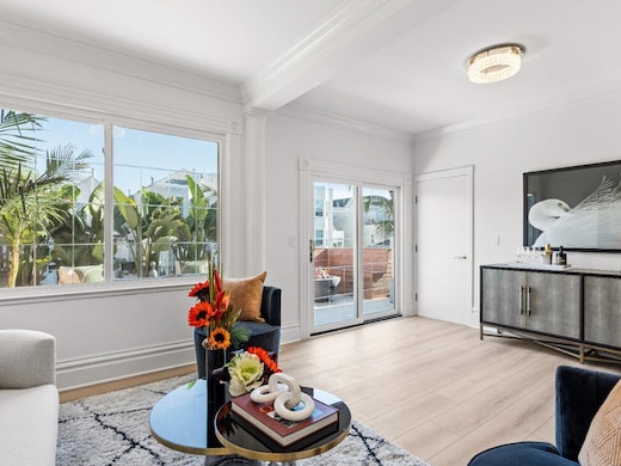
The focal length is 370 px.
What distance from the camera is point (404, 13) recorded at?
2.13m

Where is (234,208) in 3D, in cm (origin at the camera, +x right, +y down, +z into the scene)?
(-74, -24, 363)

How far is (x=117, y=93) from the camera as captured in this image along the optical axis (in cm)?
302

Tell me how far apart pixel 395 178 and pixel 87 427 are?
4306mm

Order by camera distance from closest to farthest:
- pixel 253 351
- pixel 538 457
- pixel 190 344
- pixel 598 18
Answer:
pixel 538 457 < pixel 253 351 < pixel 598 18 < pixel 190 344

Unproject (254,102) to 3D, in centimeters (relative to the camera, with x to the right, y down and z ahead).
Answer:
(-52, -122, 351)

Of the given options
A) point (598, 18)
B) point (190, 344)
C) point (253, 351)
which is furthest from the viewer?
point (190, 344)

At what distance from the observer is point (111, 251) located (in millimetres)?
3052

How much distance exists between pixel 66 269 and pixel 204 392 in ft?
6.02

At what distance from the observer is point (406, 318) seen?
202 inches

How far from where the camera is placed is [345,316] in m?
4.71

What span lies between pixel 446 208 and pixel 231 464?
416 cm

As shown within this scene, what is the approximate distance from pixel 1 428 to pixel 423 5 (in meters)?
2.70

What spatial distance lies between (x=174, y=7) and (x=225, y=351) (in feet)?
7.06

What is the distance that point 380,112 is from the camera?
4387 millimetres

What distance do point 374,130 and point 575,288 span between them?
2831 millimetres

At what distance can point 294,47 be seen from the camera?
9.46 feet

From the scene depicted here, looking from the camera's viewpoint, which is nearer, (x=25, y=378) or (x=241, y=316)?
(x=25, y=378)

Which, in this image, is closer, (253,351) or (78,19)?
(253,351)

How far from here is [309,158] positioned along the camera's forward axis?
14.1 feet

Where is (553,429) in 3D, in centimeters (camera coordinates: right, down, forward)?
(143, 116, 217)

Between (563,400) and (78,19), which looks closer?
(563,400)

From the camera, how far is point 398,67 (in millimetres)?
3223
